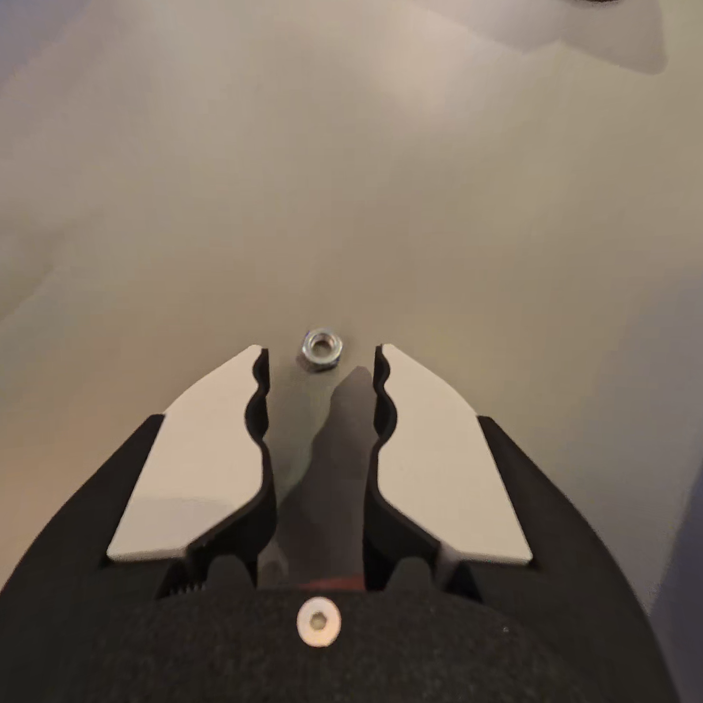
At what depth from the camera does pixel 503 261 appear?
18.5 cm

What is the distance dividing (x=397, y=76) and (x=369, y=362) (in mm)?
171

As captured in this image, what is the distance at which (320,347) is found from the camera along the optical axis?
6.24 inches

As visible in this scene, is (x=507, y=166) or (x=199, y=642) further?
(x=507, y=166)

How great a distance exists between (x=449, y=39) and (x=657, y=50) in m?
0.127

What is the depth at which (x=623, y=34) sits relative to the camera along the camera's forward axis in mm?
247

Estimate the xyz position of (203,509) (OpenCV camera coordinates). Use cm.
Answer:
(-2.9, 3.1, 6.4)

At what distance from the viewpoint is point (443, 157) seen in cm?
20.2

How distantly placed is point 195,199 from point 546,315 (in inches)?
7.03

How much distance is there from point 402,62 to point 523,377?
192 millimetres

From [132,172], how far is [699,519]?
300mm

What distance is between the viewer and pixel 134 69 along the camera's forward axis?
19.8cm

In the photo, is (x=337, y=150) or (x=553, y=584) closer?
(x=553, y=584)

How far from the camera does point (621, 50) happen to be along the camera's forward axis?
242 millimetres

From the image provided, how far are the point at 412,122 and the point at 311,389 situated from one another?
159 millimetres

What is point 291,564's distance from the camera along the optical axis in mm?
129

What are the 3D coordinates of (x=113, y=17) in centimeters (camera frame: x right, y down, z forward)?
(-13.9, -19.0, 20.9)

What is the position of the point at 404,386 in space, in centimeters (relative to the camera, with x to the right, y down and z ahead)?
(1.5, 1.1, 10.4)

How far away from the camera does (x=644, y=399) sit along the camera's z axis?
169mm

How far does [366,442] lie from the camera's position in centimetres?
14.8
